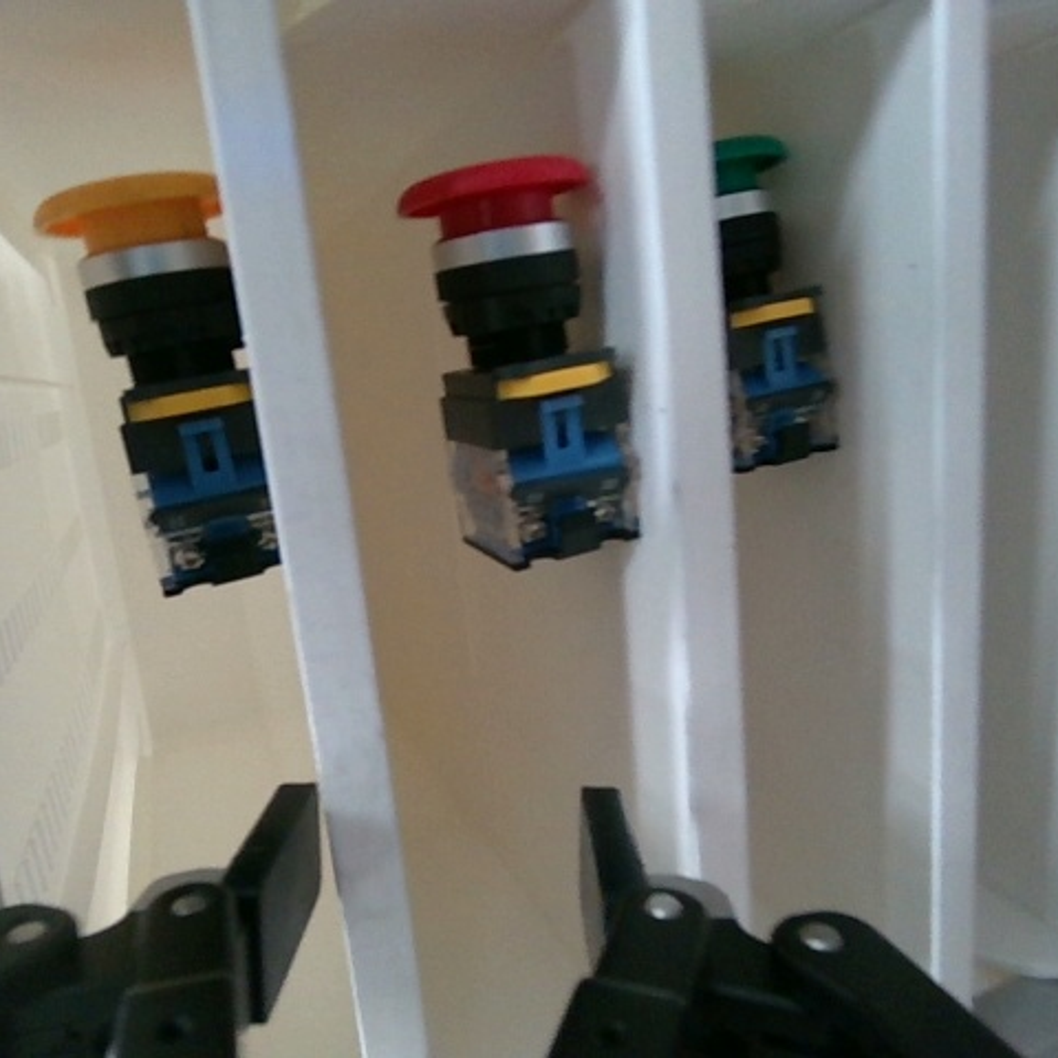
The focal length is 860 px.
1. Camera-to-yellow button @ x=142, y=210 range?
15.4 cm
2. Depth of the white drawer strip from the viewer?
12.7 cm
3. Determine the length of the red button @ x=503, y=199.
3.8 cm
